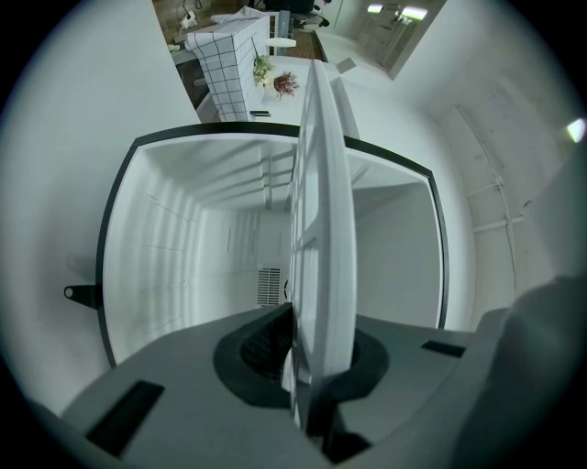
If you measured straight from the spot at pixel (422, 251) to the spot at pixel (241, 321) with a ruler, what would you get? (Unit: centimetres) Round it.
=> 24
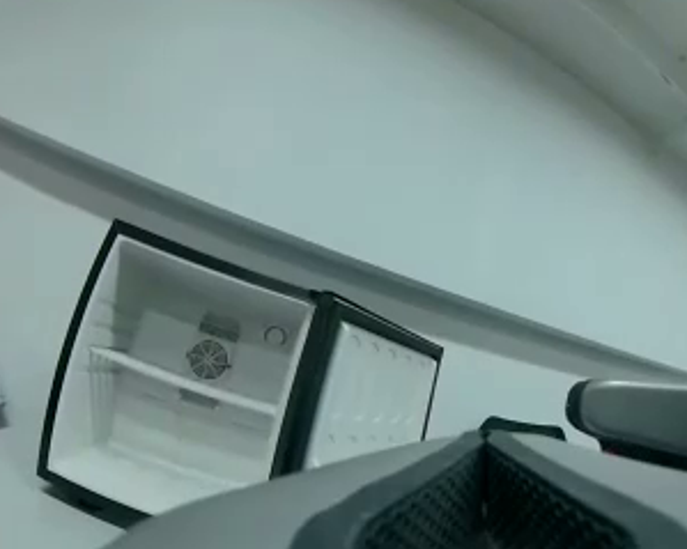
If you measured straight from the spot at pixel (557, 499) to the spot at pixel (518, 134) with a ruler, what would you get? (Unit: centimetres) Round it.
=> 174
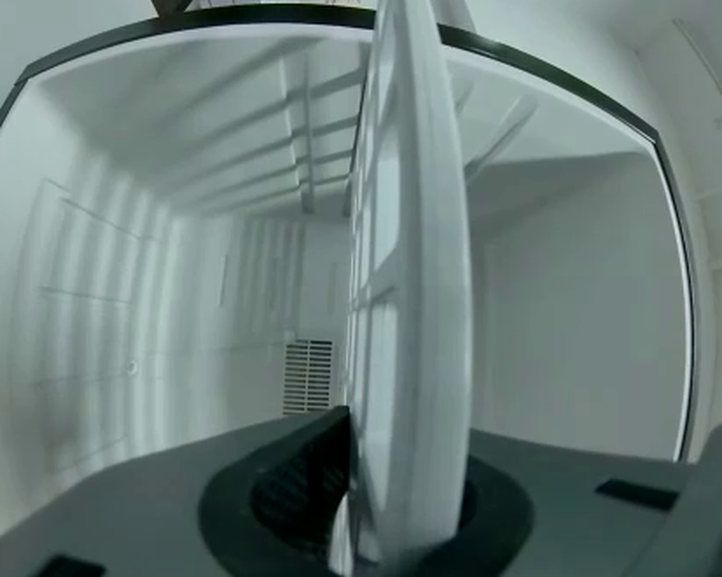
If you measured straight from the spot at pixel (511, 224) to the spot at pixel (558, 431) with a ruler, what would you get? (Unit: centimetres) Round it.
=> 20
